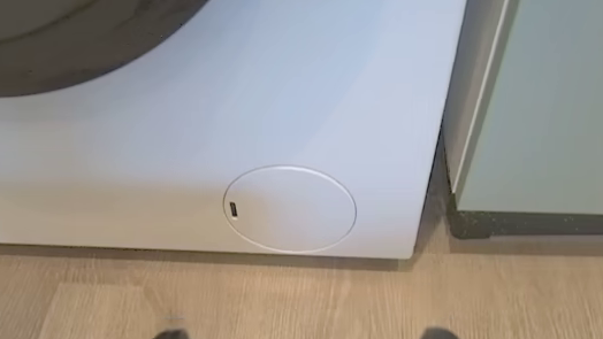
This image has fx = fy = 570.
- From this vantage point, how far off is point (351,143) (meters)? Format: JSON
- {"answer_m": 0.415}
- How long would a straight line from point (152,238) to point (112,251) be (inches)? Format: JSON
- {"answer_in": 3.1}
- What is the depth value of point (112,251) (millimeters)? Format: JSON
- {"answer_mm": 563}
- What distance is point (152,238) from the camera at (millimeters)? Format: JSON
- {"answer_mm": 511}
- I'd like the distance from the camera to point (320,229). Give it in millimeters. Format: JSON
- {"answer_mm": 490}
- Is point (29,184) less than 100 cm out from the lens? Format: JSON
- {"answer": true}
